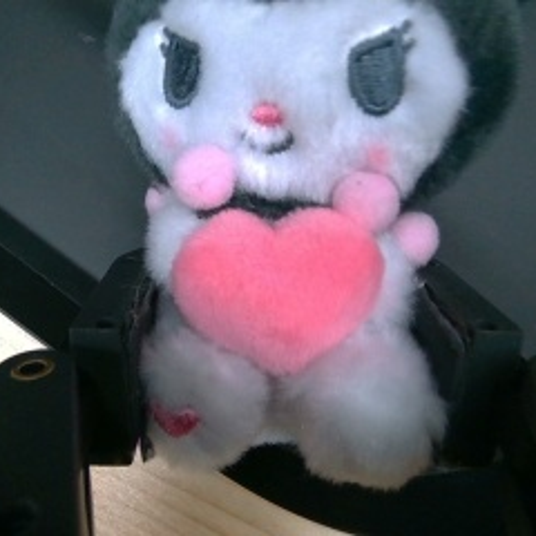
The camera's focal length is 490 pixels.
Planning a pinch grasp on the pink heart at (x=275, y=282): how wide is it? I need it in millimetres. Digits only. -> 24
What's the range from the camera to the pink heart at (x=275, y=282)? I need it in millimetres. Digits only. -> 60
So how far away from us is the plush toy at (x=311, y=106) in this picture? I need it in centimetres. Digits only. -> 6.1
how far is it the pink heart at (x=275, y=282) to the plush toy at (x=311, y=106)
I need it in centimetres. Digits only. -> 2.3
